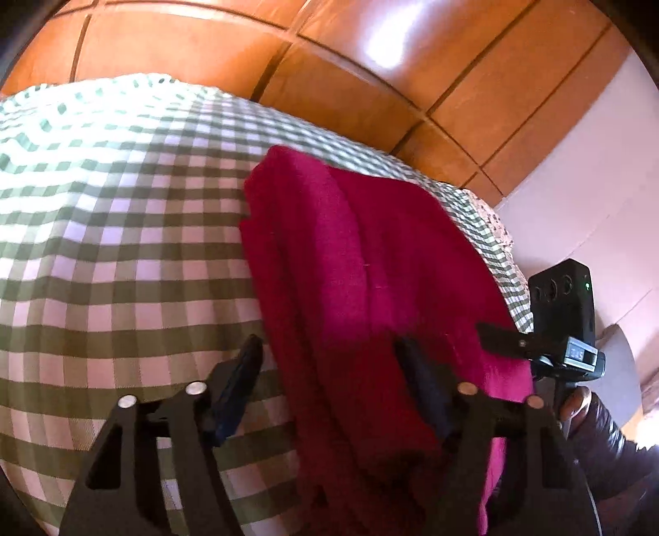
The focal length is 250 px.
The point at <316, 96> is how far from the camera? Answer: 409 millimeters
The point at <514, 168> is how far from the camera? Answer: 748 millimeters
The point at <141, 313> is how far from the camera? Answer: 103 millimeters
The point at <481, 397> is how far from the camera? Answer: 63 millimeters
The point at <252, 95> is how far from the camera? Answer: 371 millimeters
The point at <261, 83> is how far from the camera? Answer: 355 millimeters
